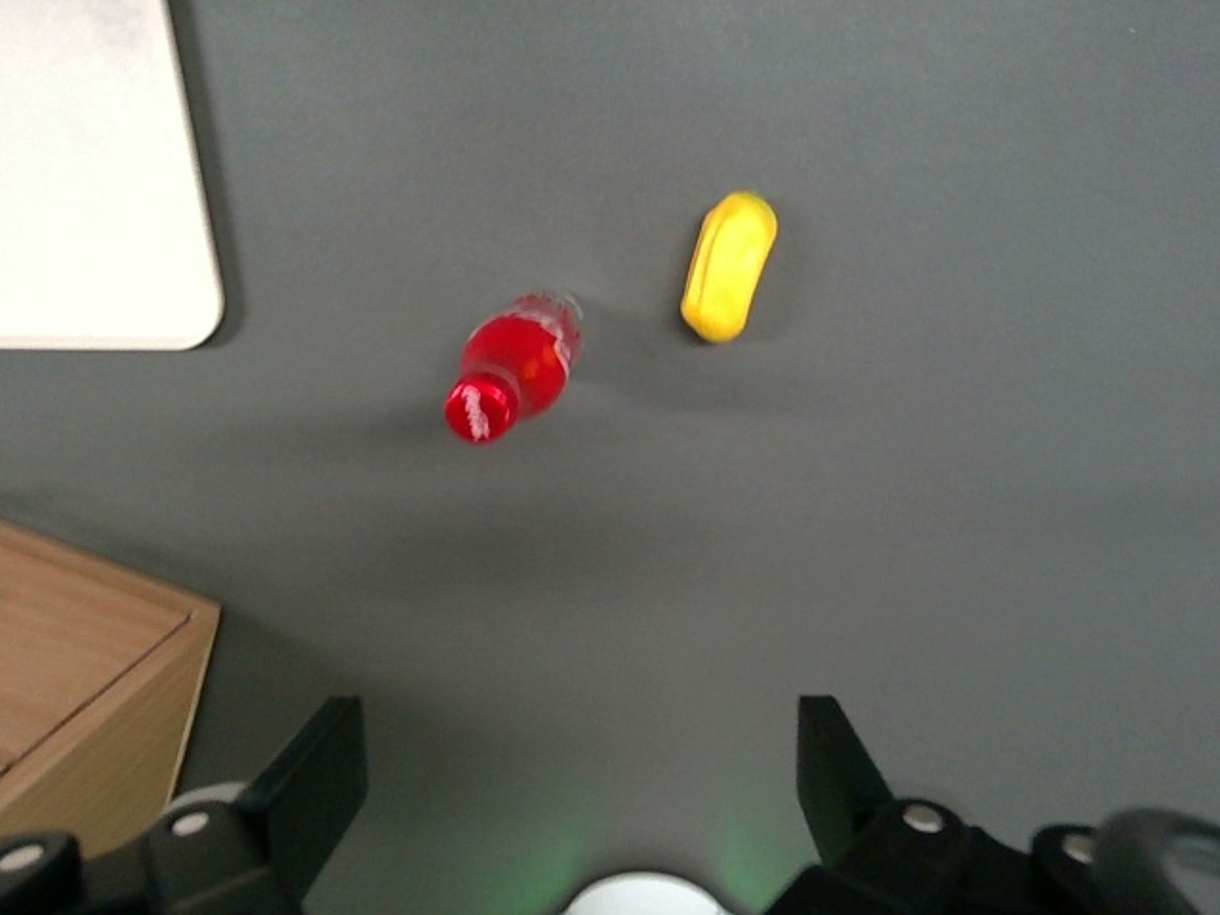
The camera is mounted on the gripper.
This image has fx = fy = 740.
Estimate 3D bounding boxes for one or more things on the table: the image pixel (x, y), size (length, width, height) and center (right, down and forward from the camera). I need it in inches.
1. red soda bottle: [515, 365]; [1.7, 1.6, 7.2]; [-1.5, -2.2, 14.6] in

